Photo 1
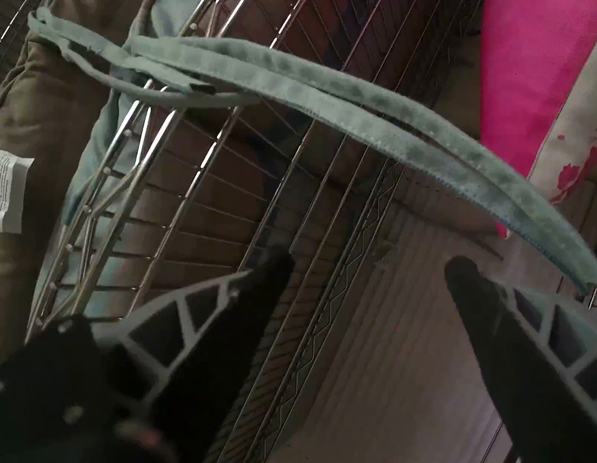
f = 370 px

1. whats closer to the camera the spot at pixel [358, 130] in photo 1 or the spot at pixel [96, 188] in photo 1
The spot at pixel [358, 130] in photo 1
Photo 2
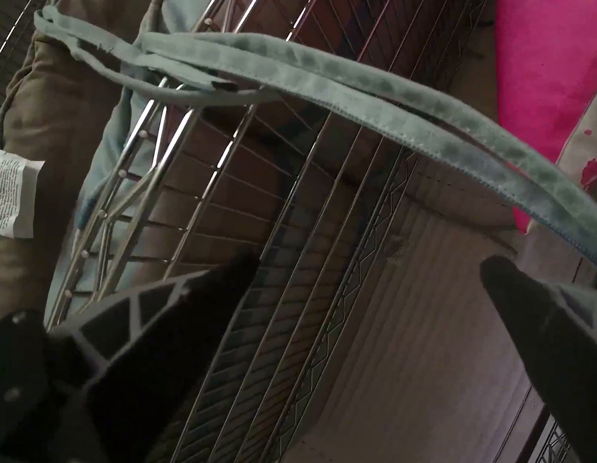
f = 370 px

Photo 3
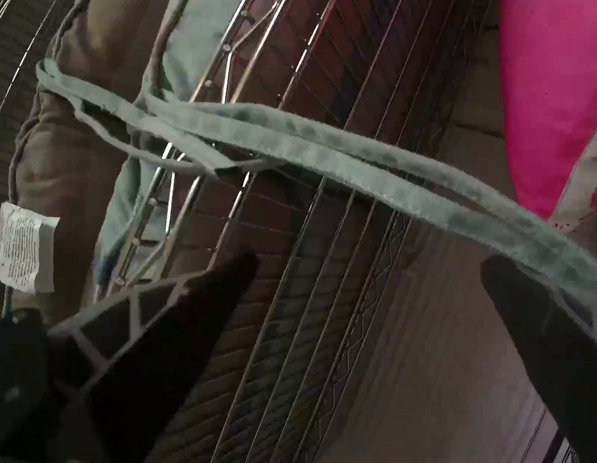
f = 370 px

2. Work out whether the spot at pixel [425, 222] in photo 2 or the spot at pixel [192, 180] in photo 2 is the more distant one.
The spot at pixel [425, 222] in photo 2
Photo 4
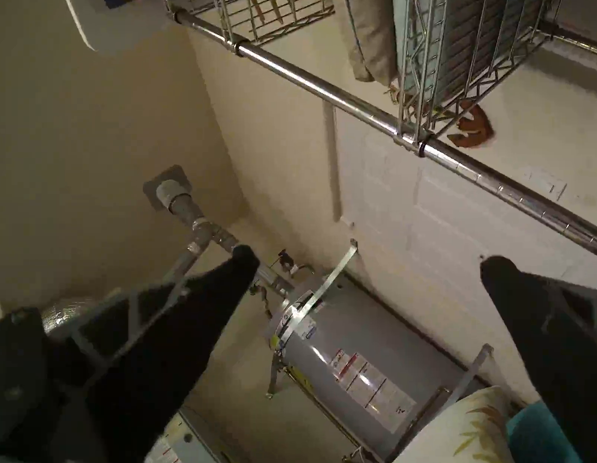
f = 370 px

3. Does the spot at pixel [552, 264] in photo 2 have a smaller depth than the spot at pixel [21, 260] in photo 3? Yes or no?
No
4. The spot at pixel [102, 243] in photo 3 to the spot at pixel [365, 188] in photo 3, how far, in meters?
0.203 meters
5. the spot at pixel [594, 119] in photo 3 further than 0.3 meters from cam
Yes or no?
No
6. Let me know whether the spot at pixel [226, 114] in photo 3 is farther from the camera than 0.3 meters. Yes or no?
No
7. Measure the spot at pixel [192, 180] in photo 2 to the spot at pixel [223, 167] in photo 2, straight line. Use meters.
0.021 meters
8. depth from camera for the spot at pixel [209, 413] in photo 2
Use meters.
0.352 meters
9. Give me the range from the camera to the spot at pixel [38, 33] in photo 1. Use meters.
0.231 meters
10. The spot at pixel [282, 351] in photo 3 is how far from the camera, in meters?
0.375 meters
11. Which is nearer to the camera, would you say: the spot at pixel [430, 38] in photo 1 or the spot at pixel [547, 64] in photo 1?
The spot at pixel [547, 64] in photo 1
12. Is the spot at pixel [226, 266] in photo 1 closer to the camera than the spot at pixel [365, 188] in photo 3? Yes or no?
No
